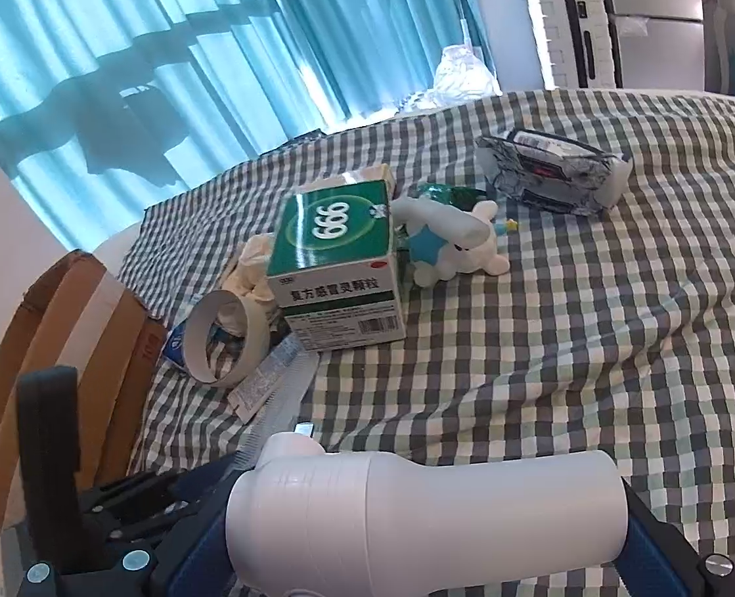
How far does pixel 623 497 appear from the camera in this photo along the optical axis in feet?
0.241

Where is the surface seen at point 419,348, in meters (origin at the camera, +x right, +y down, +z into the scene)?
(0.035, 0.034, 0.271)

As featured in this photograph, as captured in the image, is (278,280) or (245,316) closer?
(278,280)

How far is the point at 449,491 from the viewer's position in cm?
8.5

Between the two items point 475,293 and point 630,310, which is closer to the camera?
point 630,310

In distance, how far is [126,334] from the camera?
0.361 metres

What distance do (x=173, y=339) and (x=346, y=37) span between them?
201.0 cm

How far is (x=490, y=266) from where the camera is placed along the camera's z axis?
0.277m

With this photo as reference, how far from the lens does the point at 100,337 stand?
33.0 cm

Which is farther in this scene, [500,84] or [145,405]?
[500,84]

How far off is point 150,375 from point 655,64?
6.020ft

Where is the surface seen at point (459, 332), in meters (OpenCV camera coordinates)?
(0.061, 0.022, 0.263)

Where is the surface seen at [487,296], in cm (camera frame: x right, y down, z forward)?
(8.2, -0.2, 27.1)

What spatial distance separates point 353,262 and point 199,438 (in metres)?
0.196

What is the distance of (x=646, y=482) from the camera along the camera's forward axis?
156mm

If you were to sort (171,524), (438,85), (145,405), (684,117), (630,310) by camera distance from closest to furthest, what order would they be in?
(171,524) < (630,310) < (684,117) < (145,405) < (438,85)

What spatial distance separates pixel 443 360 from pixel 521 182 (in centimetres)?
17.0

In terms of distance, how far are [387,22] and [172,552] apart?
2194mm

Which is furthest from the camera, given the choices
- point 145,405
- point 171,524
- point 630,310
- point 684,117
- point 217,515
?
point 145,405

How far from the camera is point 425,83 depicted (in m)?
1.921

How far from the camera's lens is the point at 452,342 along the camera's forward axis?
26.1 centimetres

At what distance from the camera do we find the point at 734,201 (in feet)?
0.742

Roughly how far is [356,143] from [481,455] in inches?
15.14
